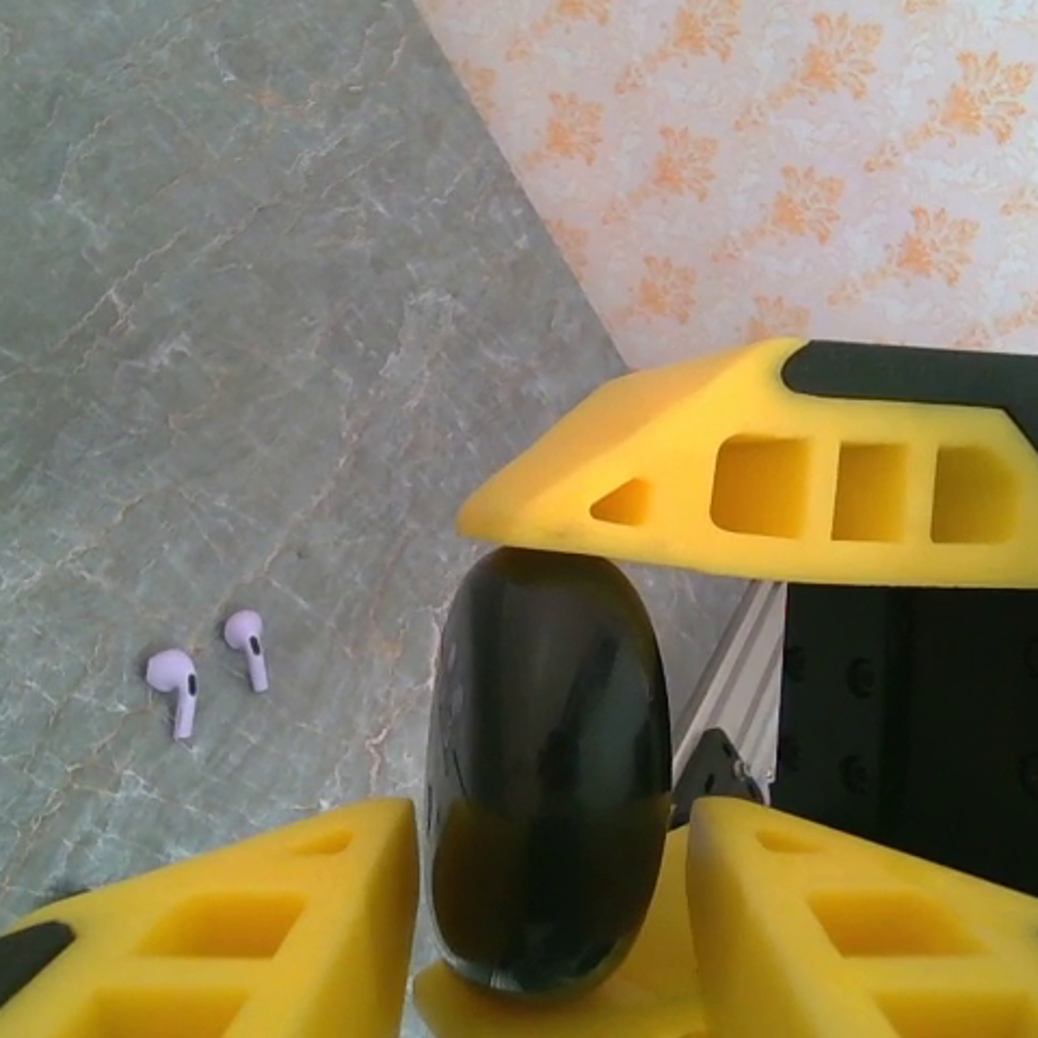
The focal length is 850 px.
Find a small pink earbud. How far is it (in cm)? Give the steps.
Pixel: (169, 669)
Edges: (161, 654), (193, 720)
Span in pixels = sqrt((193 - 161)^2 + (720 - 654)^2) = 73 px
True span ≈ 2.7 cm
Depth = focal length * true span / span in pixels = 850 * 2.7 / 73 = 31.4 cm
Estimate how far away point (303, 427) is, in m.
0.41
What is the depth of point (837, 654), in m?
0.14
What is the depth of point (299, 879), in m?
0.07
